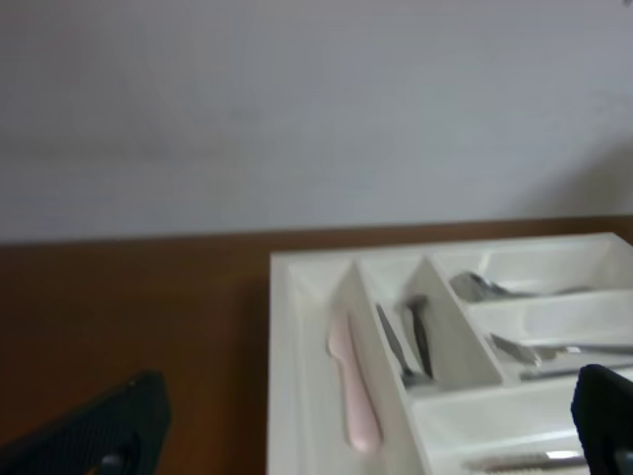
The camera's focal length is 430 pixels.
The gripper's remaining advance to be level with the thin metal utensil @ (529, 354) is 9.8 inches.
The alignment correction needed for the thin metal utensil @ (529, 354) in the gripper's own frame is 5.9 inches to the right and 8.2 inches down.
